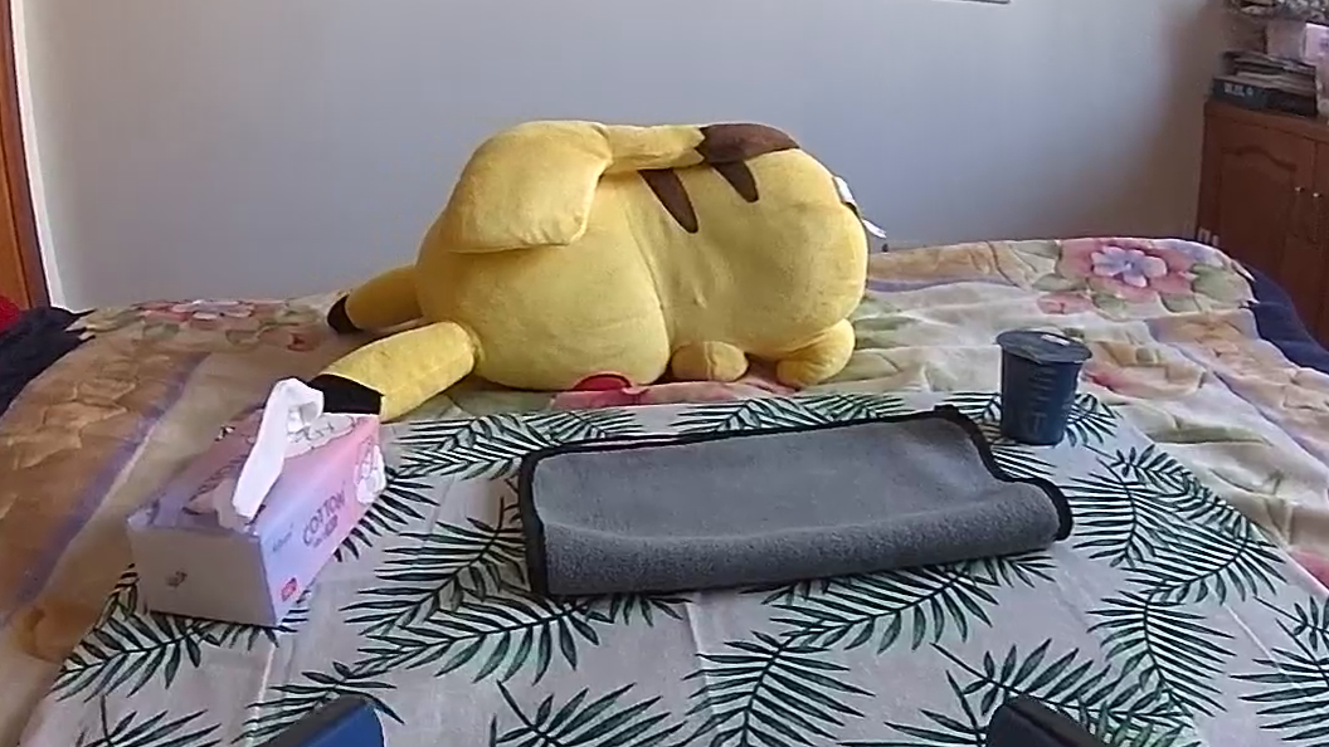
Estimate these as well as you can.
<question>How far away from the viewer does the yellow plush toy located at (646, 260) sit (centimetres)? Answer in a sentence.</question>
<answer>The depth of the yellow plush toy located at (646, 260) is 74.8 centimetres.</answer>
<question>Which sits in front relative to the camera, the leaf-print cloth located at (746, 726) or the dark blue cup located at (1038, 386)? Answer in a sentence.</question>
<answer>Of the leaf-print cloth located at (746, 726) and the dark blue cup located at (1038, 386), the shallower in depth is the leaf-print cloth.</answer>
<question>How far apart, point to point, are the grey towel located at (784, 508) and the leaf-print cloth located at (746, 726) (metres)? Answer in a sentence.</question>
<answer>As the crow flies, the grey towel located at (784, 508) to the leaf-print cloth located at (746, 726) is 0.171 metres.</answer>
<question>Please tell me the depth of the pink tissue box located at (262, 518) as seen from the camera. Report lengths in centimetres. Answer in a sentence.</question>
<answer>The pink tissue box located at (262, 518) is at a depth of 41.8 centimetres.</answer>
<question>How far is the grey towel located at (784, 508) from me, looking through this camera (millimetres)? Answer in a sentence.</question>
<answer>The distance between the lens and the grey towel located at (784, 508) is 519 millimetres.</answer>
